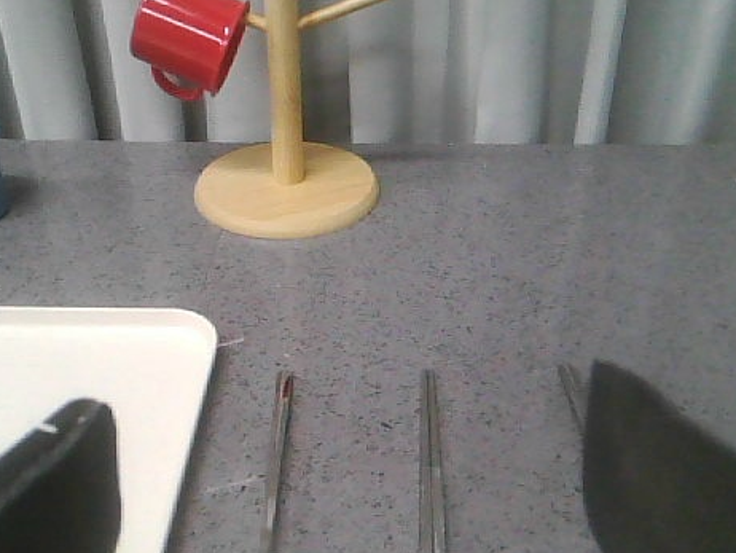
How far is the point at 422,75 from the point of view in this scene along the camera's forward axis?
71.5 cm

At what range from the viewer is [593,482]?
0.118 meters

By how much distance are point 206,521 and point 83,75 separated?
49.7 cm

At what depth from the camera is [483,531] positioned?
14.67 inches

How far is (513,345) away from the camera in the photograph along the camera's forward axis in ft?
1.588

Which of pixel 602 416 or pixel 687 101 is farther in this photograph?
pixel 687 101

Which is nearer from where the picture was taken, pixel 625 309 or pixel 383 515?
pixel 383 515

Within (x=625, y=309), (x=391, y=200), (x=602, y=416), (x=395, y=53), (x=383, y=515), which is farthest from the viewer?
(x=395, y=53)

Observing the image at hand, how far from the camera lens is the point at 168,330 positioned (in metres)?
0.483

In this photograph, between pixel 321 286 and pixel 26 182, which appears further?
pixel 26 182

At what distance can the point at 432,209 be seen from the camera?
62.2 cm

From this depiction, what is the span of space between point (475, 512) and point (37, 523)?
0.316 metres

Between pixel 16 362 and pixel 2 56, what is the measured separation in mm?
391

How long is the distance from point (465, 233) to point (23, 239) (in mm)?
331

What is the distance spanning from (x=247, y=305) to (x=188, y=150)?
253mm

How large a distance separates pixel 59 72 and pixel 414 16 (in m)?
0.326

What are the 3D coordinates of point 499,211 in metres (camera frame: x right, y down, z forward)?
(0.104, -0.052, 0.623)

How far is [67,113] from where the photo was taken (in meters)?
0.719

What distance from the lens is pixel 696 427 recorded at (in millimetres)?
101

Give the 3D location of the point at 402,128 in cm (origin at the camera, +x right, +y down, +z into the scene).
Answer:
(3.2, -13.9, 73.1)

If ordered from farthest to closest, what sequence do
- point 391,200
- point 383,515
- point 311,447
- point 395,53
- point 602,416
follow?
point 395,53 → point 391,200 → point 311,447 → point 383,515 → point 602,416

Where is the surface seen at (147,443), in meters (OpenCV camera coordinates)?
(-0.114, 0.086, 0.409)

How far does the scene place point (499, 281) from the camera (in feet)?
1.774
